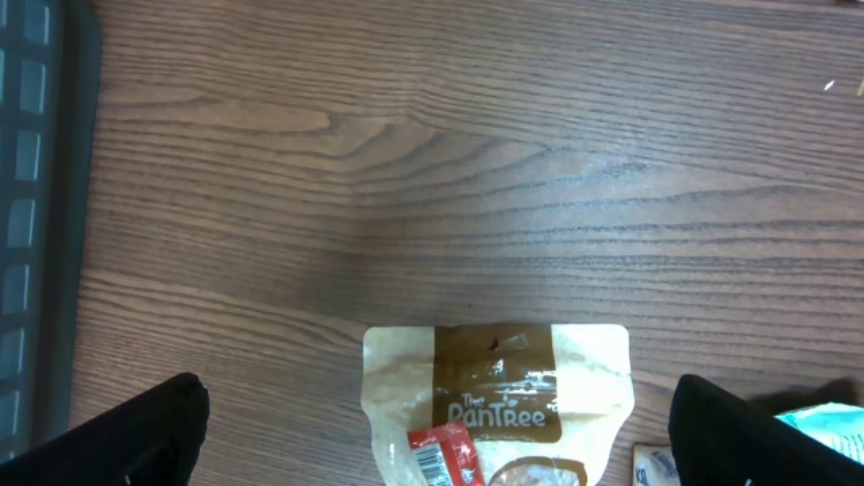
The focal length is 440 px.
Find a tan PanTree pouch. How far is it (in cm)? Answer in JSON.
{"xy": [529, 380], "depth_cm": 24.8}
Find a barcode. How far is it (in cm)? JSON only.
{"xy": [427, 454], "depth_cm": 23.9}
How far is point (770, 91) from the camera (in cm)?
23.8
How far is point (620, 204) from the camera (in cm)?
25.1
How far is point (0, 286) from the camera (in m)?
0.229
